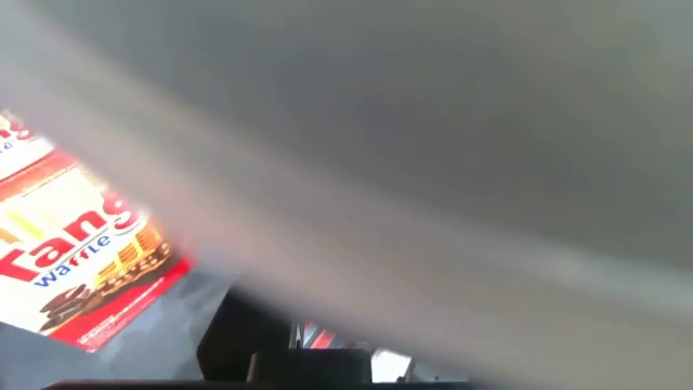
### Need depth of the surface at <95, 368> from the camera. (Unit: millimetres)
220 mm

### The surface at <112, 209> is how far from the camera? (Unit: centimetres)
16.4 cm

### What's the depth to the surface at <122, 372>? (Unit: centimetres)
22.1 cm

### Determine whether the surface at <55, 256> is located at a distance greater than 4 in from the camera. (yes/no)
Yes

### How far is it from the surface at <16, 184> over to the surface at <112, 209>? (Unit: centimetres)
4.1 cm

